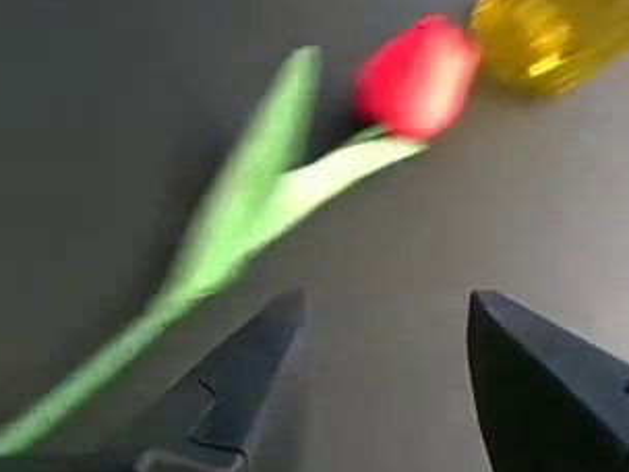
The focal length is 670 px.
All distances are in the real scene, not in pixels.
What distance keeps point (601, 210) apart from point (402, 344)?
128 millimetres

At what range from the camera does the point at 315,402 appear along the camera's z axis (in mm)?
219

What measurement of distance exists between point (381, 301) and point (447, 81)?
82mm

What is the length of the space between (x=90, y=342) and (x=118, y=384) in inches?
0.57

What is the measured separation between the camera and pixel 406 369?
0.236 m

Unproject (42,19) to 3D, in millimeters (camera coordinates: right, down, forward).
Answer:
(-89, -71, 220)

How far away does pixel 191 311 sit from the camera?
0.693 feet

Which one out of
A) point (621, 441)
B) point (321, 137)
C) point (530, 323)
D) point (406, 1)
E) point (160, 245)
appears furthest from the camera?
point (406, 1)

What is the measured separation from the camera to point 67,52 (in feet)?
0.722

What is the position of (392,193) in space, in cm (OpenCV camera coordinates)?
(3.0, -1.6, 25.6)

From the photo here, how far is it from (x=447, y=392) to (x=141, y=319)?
0.359 feet

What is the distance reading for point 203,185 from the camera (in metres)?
0.225

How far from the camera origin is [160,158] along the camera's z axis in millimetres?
222

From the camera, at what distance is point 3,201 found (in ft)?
0.651

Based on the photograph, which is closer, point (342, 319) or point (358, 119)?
point (342, 319)

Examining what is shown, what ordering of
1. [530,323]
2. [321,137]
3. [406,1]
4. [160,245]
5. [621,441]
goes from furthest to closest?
[406,1], [321,137], [160,245], [530,323], [621,441]

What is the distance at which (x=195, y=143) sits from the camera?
22.9cm

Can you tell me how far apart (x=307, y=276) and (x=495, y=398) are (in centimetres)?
14.2

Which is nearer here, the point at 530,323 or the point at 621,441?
the point at 621,441

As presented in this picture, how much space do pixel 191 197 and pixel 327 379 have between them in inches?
2.93

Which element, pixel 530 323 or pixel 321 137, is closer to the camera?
pixel 530 323

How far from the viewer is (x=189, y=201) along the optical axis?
0.727ft

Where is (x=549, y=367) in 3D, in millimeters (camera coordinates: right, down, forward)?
(27, 15, 77)
